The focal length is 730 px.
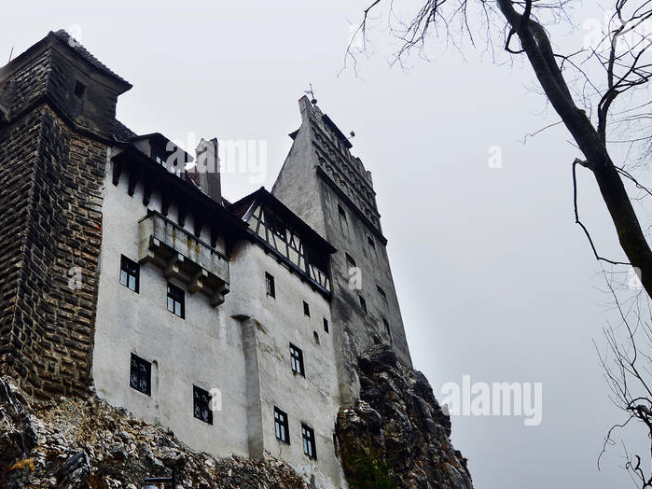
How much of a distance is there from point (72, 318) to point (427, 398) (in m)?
22.5

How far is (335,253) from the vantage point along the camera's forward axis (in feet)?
115

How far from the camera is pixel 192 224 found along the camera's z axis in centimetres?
2555

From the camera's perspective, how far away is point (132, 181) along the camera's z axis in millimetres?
23277

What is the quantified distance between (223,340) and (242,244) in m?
4.45

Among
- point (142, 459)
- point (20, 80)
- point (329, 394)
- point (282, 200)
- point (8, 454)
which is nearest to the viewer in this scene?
point (8, 454)

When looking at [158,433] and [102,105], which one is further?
[102,105]

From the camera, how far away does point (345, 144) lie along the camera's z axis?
4540 centimetres

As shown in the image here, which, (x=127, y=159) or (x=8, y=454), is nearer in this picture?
(x=8, y=454)

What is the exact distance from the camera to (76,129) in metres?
22.5

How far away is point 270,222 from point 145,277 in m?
8.88

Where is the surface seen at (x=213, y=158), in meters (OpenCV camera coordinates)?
(-5.19, -3.97, 32.98)

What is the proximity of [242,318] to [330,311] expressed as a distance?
7373mm

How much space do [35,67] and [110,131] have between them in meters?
3.24

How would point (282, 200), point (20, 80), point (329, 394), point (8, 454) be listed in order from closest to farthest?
point (8, 454)
point (20, 80)
point (329, 394)
point (282, 200)

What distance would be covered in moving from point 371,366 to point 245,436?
33.6 ft

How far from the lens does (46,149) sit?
2072cm

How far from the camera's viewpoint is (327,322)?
31.8 m

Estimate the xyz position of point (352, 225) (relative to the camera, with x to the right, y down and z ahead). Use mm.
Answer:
(1344, -1060, 39946)

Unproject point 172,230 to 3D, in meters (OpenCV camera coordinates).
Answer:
(-5.01, -0.46, 23.31)

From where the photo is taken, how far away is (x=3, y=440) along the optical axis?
1468cm

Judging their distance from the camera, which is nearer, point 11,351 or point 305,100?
point 11,351

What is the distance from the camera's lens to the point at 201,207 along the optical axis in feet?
84.9
